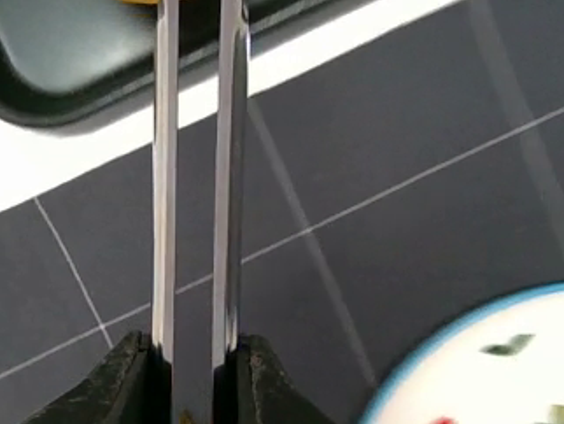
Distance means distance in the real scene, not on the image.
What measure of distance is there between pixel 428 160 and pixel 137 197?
0.395ft

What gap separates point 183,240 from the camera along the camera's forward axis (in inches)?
11.37

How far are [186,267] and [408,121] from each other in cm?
10.9

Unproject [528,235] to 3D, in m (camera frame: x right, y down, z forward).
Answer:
(0.100, 0.010, 0.290)

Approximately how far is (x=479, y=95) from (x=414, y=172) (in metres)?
0.039

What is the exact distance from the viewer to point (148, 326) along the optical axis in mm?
291

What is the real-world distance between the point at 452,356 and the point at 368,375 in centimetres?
3.6

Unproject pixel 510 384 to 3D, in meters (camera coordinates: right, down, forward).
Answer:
(0.094, 0.072, 0.288)

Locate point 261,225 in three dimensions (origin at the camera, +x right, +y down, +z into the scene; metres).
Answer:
(-0.009, 0.006, 0.289)

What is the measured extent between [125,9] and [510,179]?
0.561 ft

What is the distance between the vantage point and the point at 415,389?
286 mm

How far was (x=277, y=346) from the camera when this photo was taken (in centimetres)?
29.2

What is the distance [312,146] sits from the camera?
287 mm

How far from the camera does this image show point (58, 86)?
0.286 m

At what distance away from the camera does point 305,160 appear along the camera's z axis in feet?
0.943

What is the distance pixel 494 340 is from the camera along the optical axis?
285mm

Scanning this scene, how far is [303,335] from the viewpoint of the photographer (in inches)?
11.50

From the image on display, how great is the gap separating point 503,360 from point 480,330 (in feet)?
0.056
